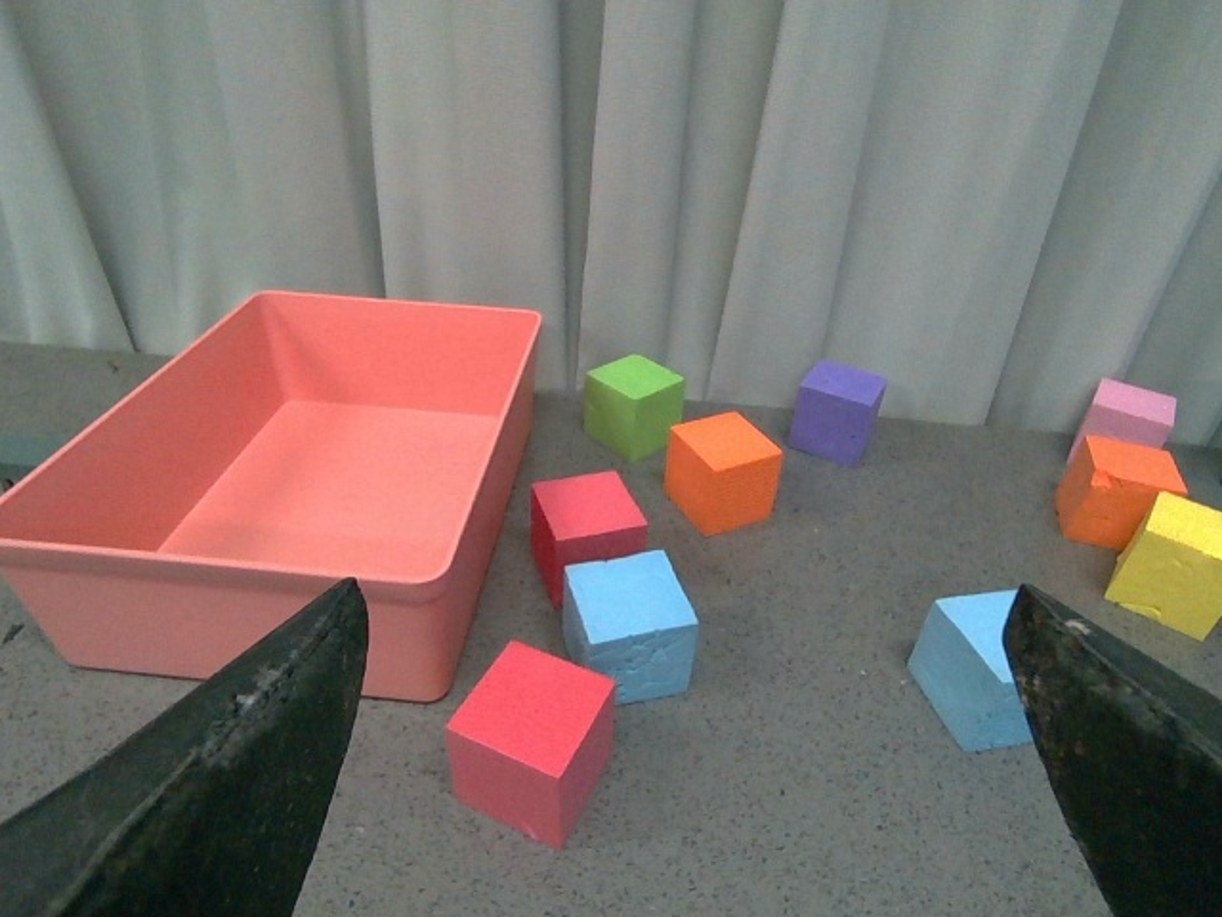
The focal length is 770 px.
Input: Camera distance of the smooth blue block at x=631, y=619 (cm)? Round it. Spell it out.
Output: Forty centimetres
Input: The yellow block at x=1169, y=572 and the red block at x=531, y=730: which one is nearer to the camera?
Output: The red block
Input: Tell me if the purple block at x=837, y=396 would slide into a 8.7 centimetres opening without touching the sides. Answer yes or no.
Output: Yes
